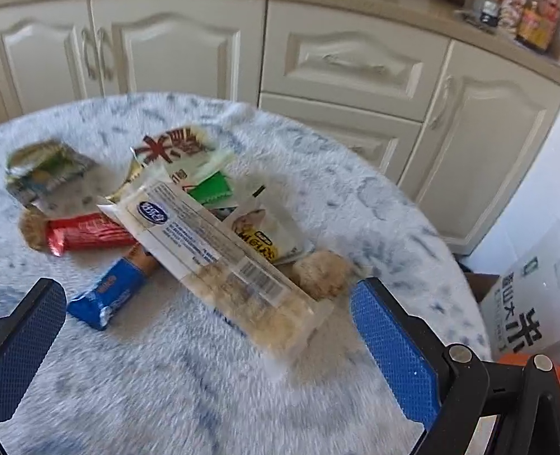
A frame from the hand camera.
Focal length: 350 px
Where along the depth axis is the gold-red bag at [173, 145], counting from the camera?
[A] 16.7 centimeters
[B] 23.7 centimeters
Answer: B
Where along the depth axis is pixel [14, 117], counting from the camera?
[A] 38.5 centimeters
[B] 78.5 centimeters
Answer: B
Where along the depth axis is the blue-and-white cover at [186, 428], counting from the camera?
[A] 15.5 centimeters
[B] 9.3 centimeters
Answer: A
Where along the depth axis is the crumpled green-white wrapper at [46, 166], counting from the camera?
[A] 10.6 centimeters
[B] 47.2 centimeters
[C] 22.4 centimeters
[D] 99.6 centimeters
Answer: C
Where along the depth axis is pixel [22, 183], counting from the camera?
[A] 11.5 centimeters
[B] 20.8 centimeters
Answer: B
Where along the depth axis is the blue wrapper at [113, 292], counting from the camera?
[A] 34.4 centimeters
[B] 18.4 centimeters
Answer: B
